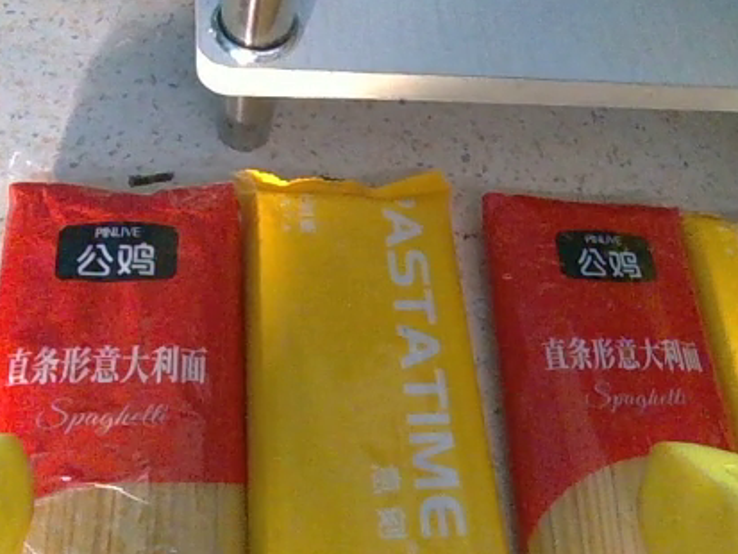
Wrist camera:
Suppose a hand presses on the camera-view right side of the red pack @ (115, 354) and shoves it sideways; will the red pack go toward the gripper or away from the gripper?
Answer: Away from the gripper
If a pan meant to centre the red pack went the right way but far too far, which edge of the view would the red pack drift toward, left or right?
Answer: Right
